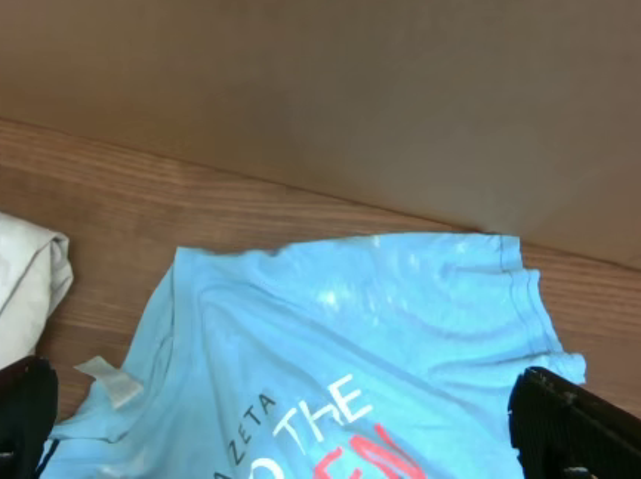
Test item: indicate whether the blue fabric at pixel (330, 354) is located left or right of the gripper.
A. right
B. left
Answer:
A
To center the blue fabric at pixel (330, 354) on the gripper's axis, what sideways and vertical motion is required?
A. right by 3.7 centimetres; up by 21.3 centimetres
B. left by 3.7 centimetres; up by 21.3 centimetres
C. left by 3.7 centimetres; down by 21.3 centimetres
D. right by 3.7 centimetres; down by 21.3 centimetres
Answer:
D
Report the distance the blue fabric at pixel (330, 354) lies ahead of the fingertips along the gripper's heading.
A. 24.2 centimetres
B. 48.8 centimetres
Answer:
A
